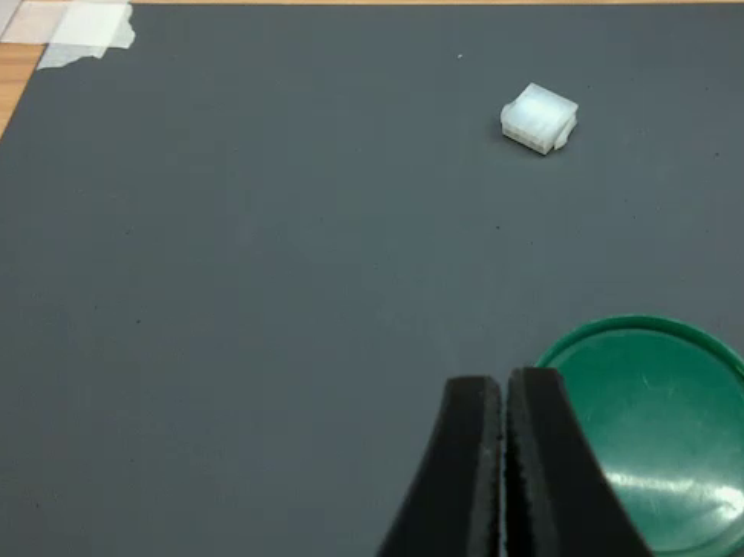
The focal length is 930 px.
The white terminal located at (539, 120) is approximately 2.8 cm in width.
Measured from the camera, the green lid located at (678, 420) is 31.5 cm away.
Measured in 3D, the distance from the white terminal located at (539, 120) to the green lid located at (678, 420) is 13.7 cm.
